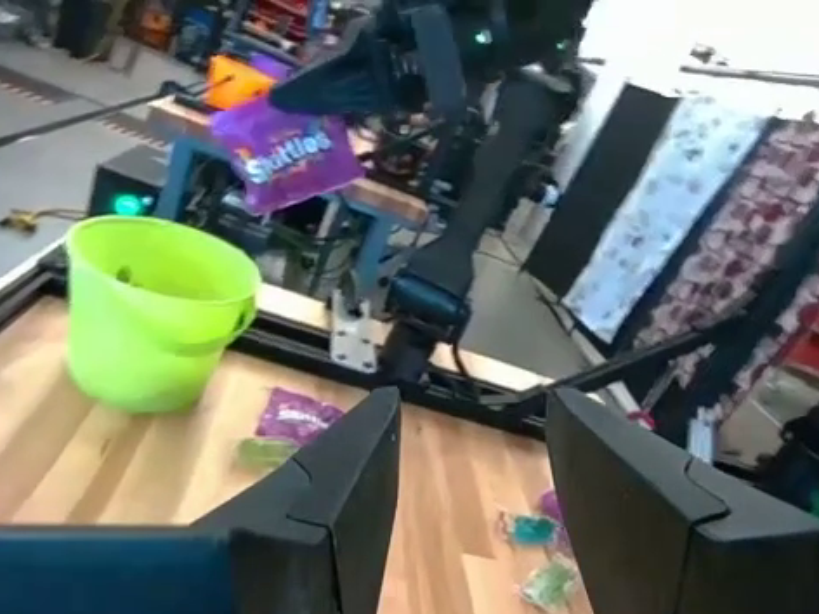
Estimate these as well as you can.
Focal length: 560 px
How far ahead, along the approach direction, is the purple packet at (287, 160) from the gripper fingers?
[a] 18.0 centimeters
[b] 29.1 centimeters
b
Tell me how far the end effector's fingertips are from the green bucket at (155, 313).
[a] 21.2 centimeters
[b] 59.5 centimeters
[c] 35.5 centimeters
c
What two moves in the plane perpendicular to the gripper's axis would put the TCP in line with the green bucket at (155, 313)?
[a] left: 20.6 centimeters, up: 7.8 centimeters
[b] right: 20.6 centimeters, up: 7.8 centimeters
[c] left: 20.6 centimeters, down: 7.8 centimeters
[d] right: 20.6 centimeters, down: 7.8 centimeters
c
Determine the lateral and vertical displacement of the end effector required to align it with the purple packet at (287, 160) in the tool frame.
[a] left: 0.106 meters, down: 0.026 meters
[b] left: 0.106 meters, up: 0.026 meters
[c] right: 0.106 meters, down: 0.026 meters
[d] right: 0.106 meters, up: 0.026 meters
b
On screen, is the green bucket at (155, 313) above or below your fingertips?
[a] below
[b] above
b
